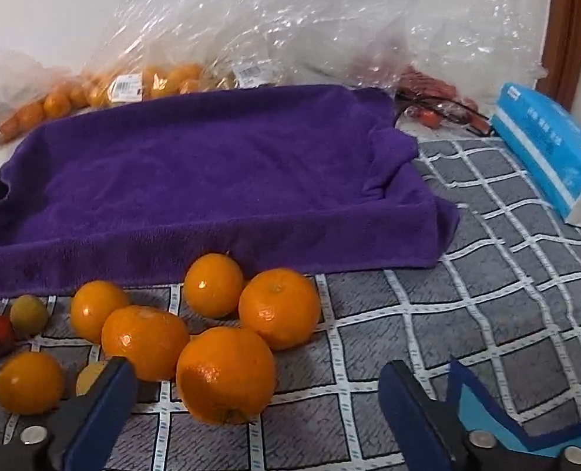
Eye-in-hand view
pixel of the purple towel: (202, 184)
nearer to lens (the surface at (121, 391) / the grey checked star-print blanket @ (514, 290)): surface at (121, 391)
